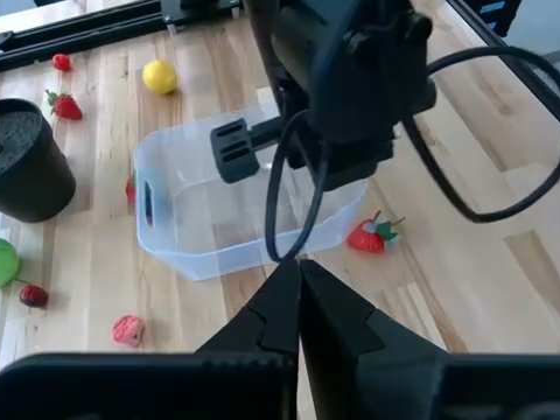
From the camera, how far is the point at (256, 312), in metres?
0.072 metres
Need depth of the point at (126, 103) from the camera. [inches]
20.4 inches
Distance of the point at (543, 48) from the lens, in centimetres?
174.7 centimetres
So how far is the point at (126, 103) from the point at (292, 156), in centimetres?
34.0 centimetres
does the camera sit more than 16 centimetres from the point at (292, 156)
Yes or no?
Yes
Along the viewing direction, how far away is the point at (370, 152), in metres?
0.249 metres
